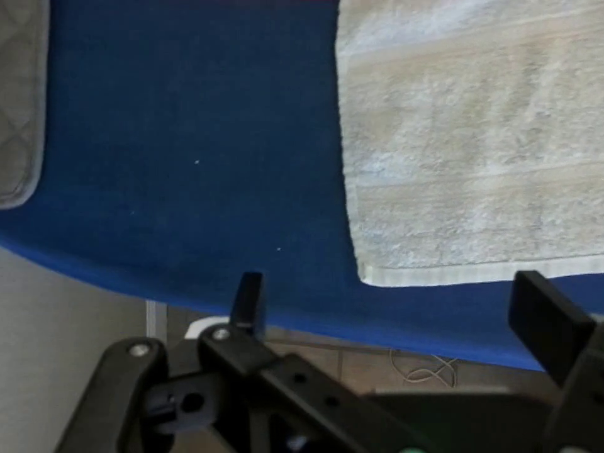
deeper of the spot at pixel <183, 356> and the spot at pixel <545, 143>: the spot at pixel <545, 143>
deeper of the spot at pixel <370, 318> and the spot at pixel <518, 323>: the spot at pixel <370, 318>
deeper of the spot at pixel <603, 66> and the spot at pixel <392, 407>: the spot at pixel <603, 66>
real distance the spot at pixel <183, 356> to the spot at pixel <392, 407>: 5.3 cm
